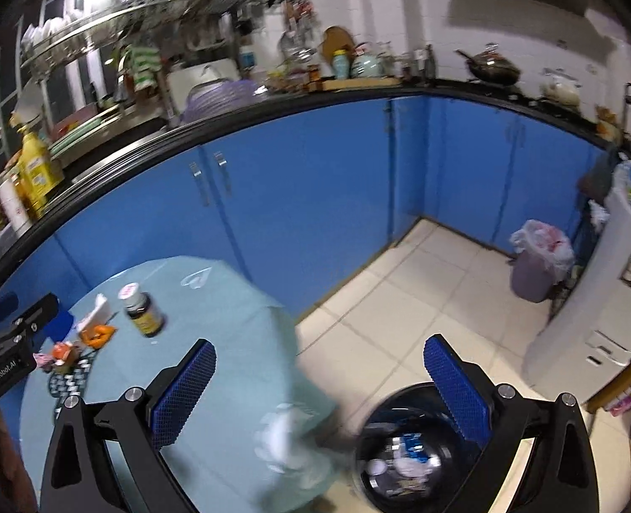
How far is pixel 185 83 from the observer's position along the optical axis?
71.7cm

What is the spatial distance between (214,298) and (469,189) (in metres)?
1.27

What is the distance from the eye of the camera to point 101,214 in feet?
1.26

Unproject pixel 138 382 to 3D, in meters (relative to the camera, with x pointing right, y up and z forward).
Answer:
(-0.216, -0.150, 0.232)

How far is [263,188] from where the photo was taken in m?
0.65

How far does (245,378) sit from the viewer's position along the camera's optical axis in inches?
9.19

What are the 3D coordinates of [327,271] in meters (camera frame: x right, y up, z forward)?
(0.048, -0.056, 1.004)

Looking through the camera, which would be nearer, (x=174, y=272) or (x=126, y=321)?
(x=126, y=321)

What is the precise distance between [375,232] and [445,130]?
25.11 inches

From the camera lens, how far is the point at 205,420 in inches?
7.77

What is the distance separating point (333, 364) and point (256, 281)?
0.40 meters

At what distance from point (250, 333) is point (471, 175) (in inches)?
49.10

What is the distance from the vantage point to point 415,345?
861 mm

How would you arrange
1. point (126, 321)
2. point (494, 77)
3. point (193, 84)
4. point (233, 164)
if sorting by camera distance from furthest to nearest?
1. point (494, 77)
2. point (193, 84)
3. point (233, 164)
4. point (126, 321)

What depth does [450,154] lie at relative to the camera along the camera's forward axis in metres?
1.09

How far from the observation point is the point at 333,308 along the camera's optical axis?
1.05m

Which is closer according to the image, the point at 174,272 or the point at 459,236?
the point at 174,272
